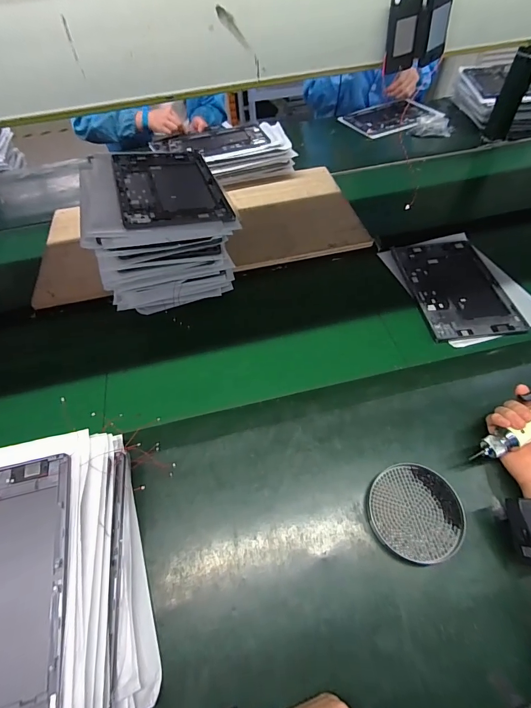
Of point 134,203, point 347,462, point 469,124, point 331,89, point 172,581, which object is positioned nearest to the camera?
point 172,581

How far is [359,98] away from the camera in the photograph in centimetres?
120.8

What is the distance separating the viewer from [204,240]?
21.63 inches

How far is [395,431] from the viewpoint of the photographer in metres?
0.500

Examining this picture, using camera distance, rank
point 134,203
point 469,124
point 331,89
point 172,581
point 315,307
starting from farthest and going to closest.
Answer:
point 331,89 → point 469,124 → point 315,307 → point 134,203 → point 172,581

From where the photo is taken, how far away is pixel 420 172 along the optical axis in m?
0.914

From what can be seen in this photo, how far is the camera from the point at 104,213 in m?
0.529

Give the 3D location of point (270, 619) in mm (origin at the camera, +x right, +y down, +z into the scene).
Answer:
(6, 303, 389)

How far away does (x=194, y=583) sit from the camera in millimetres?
409

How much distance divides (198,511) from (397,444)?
293mm

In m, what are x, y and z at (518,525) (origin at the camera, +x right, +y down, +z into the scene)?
(0.287, 0.194, 0.386)

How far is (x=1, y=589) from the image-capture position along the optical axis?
335 millimetres

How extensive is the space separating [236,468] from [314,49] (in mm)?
449

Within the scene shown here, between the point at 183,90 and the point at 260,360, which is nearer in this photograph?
the point at 183,90

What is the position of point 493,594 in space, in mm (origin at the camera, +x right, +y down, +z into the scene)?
(263, 277, 393)

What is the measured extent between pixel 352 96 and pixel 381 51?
1266 millimetres

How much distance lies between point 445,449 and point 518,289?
0.367m

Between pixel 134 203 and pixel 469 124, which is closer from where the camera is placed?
pixel 134 203

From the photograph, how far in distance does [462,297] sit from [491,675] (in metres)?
0.547

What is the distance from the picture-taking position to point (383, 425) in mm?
506

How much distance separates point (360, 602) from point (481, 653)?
0.130 meters

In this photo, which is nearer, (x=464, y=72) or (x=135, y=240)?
(x=135, y=240)

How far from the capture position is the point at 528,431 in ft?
1.428
